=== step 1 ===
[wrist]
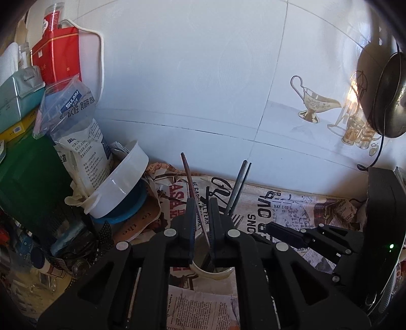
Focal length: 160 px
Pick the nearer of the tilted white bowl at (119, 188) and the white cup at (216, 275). The white cup.
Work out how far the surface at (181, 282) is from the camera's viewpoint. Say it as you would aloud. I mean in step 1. Twenty-four centimetres.
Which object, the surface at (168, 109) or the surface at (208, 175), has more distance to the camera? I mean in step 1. The surface at (208, 175).
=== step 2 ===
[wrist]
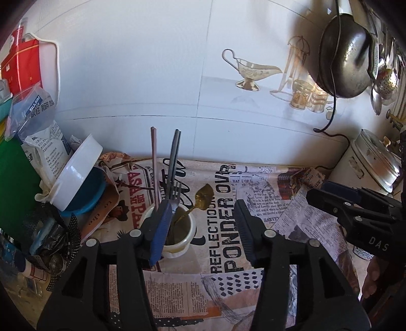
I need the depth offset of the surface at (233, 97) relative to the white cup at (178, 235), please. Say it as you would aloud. Seven centimetres.
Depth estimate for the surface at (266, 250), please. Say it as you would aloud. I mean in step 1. Seven centimetres.
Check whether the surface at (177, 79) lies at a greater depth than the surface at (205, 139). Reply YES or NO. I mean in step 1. NO.
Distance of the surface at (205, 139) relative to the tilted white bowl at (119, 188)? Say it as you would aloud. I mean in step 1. Twenty centimetres.
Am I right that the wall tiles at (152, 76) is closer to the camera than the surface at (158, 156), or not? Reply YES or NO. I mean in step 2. YES.
